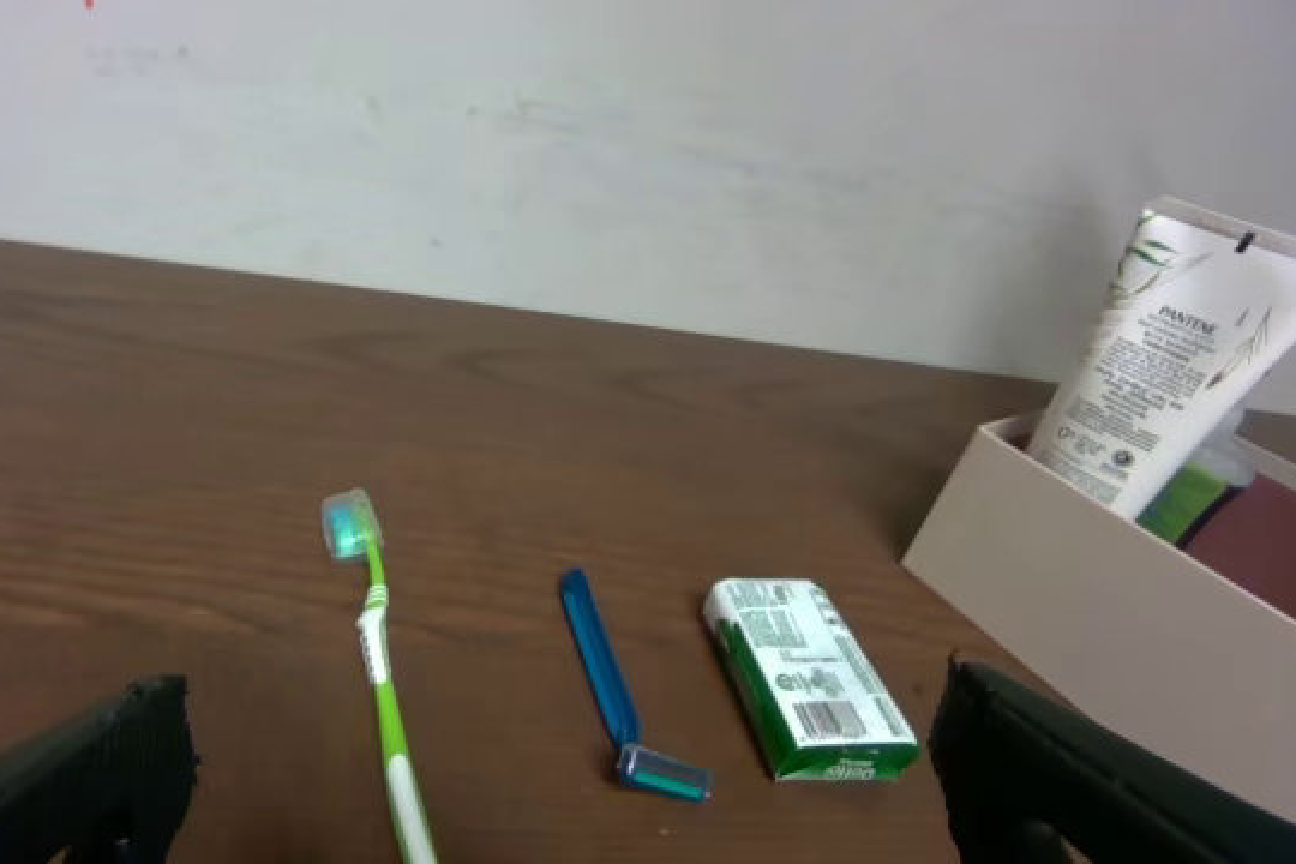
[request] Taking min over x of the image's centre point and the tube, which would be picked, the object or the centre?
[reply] the centre
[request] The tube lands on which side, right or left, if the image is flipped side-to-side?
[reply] left
